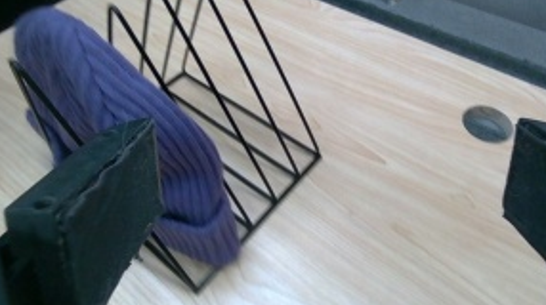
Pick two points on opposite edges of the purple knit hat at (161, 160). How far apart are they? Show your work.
True size ≈ 20.8 cm
Edge pixels: (41, 8), (236, 254)
Size in the image = √((236 − 41)² + (254 − 8)²) = 314 px
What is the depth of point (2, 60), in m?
0.488
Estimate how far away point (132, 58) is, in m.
0.488
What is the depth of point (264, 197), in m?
0.360
